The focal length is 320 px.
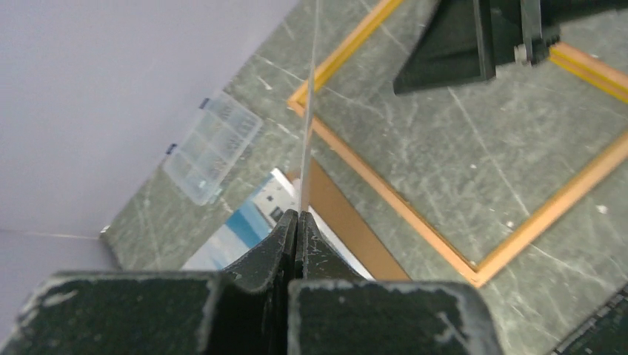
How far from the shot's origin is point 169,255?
0.65 meters

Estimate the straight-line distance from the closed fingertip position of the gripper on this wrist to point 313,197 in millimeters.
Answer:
407

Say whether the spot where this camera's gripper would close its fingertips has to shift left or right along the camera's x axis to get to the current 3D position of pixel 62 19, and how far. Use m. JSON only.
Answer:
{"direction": "left", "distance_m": 0.338}

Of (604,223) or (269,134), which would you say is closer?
(604,223)

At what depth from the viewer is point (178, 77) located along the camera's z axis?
605mm

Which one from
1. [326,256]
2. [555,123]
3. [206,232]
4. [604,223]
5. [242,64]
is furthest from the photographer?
[242,64]

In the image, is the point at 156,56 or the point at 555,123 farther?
the point at 156,56

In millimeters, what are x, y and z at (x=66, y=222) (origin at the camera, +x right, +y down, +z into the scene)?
(-516, 89, 661)

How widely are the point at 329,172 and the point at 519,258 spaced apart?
30.8 cm

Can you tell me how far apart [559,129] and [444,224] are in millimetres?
206

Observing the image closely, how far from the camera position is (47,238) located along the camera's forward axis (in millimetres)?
644

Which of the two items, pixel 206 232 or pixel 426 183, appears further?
pixel 206 232

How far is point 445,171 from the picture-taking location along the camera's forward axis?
490 mm

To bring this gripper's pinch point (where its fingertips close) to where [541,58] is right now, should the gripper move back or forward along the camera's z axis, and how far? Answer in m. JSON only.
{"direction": "forward", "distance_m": 0.069}

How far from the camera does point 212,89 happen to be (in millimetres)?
674

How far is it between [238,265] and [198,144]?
0.59m

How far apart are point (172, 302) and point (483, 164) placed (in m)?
0.52

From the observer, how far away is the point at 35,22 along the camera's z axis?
42.0 centimetres

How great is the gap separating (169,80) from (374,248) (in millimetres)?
480

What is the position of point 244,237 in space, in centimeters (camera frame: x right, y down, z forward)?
(-12.7, 10.6, 58.9)

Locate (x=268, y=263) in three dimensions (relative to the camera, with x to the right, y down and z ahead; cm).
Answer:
(-1.2, 2.2, 8.5)

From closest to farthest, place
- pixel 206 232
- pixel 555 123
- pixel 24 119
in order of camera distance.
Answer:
pixel 555 123
pixel 24 119
pixel 206 232

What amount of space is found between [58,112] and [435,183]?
61.1cm

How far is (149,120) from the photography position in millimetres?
627

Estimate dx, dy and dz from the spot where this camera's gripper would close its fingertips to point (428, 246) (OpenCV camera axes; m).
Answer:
(0.178, 0.083, 0.326)

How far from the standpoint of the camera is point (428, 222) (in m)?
0.48

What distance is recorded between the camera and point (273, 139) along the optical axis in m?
0.62
